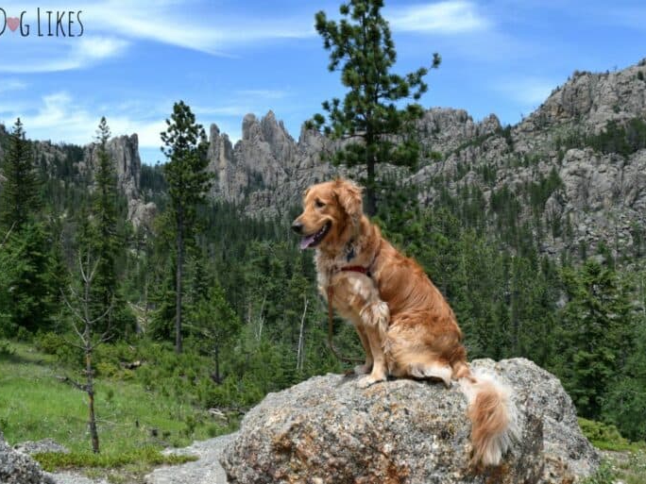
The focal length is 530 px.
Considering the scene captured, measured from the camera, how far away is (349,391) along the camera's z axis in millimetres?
5145

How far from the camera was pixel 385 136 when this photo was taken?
1899 centimetres

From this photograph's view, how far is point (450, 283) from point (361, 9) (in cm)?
3820

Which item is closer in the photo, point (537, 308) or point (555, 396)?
point (555, 396)

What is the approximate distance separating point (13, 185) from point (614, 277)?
1712 inches

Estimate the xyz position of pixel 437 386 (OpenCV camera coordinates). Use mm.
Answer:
(1093, 1376, 5088)

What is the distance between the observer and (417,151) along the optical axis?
59.7 ft

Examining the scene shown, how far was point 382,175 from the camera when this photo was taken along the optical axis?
18847 mm

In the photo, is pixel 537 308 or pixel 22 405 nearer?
pixel 22 405

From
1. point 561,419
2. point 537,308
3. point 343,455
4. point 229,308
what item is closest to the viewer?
point 343,455

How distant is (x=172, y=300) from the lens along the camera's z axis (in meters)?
37.7

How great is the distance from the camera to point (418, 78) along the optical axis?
17943 mm

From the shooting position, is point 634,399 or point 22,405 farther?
point 634,399

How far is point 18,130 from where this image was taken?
149 feet

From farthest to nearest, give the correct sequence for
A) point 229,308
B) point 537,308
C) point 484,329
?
point 537,308
point 484,329
point 229,308

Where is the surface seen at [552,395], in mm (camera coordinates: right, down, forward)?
(4247, 2842, 9867)

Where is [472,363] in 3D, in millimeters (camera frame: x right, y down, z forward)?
(1869, 1520, 6667)

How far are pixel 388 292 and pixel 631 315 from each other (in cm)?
4116

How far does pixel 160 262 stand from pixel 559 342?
155ft

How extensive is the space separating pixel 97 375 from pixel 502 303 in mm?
56618

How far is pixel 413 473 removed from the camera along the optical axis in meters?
4.83

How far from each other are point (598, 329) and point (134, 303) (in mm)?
63555

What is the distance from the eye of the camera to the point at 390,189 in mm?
18692
